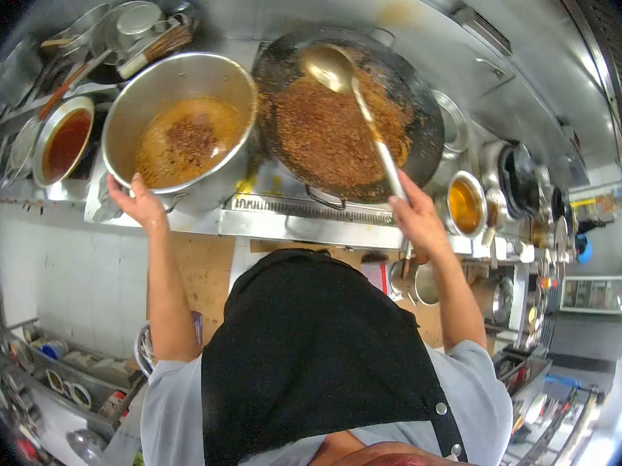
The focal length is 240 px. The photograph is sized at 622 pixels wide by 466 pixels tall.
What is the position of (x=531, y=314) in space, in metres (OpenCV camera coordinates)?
(1.707, 0.633, 1.172)

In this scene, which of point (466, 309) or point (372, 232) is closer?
point (466, 309)

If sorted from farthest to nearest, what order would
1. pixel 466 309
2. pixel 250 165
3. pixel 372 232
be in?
pixel 372 232, pixel 250 165, pixel 466 309

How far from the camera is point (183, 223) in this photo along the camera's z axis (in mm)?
671

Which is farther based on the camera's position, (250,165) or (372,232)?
(372,232)

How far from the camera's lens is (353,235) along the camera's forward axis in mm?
841

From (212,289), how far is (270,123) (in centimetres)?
131.5

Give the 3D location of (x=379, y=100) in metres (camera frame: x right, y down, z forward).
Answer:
(0.255, -0.497, 0.775)

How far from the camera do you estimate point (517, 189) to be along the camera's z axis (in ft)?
3.619

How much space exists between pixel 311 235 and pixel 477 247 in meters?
0.844

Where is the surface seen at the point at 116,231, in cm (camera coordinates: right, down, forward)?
(-134.2, -1.4, 124.3)

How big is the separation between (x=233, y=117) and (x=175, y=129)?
17.7 centimetres

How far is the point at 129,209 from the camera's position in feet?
1.174

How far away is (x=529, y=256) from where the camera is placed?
113.3 centimetres

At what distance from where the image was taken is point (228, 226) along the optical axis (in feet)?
2.406

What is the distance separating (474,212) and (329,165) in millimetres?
788

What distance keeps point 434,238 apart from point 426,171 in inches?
16.19

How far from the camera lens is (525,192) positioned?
1.129 m

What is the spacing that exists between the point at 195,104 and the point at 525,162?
1956 mm

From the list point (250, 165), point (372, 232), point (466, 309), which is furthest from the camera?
point (372, 232)

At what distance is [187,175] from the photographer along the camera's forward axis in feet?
1.814

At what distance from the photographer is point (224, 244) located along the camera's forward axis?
5.853 feet
